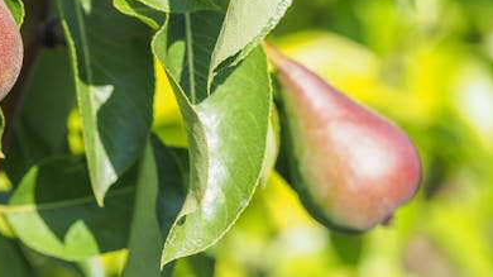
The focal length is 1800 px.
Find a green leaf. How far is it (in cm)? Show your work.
Position in the image: (214, 130)
Edge pixels: (211, 14), (216, 239)
Size in pixels = √((216 - 211)² + (239 - 14)²) = 225 px
Actual size ≈ 8.7 cm
Distance = focal length × actual size / size in pixels = 1800 × 8.7 / 225 = 69.6 cm
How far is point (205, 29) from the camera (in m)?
0.732
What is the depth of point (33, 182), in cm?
81.7
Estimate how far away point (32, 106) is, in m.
0.873
